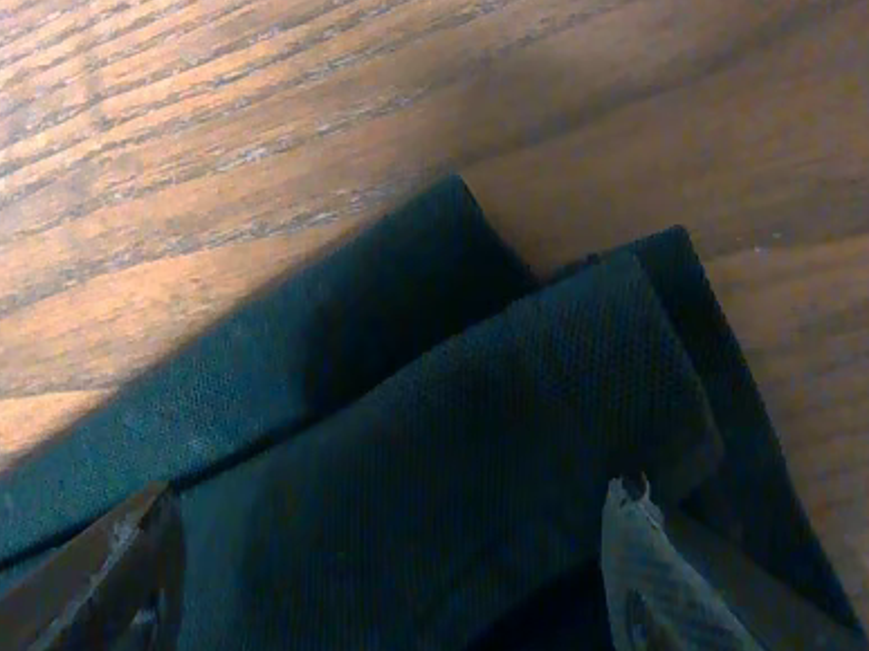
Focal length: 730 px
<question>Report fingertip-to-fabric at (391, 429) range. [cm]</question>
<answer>2.4 centimeters.</answer>
